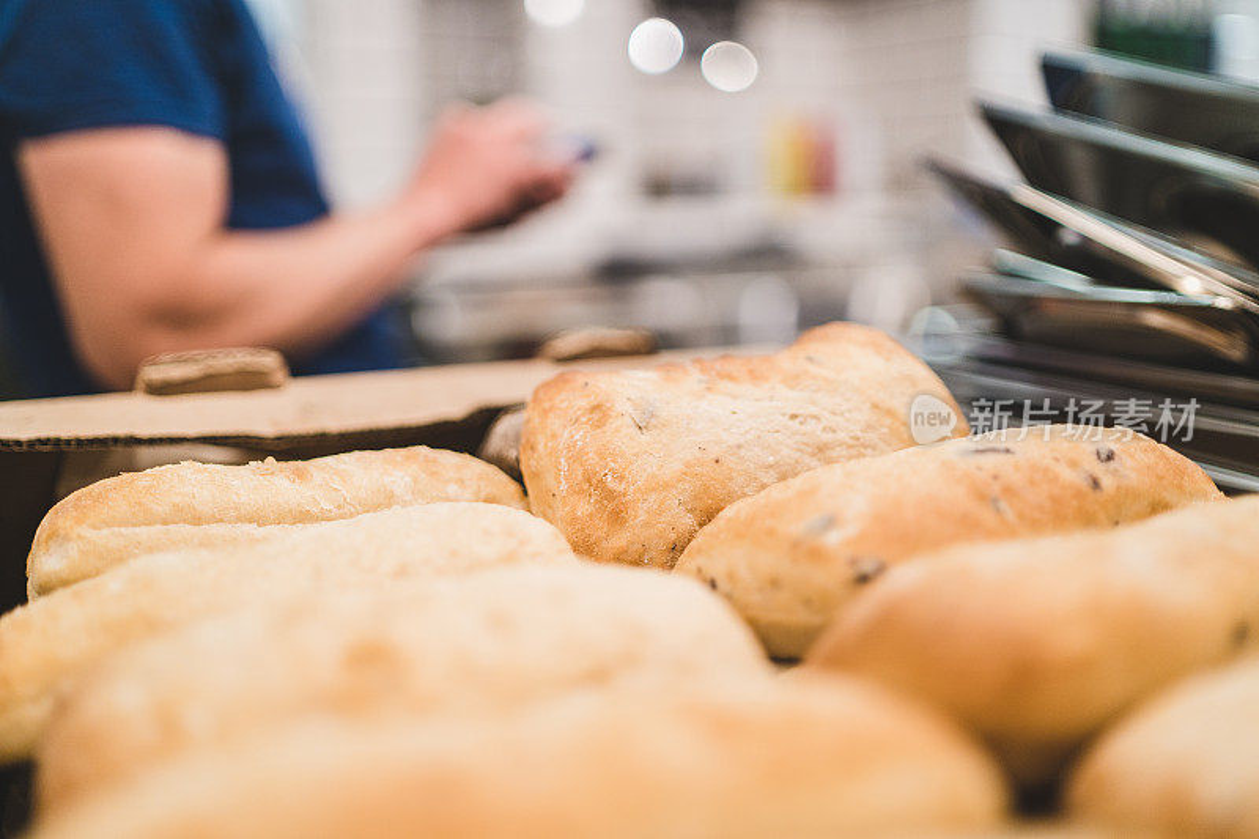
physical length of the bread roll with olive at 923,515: 0.13 metres
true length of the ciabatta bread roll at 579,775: 0.16 metres
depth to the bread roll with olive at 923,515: 0.30 metres
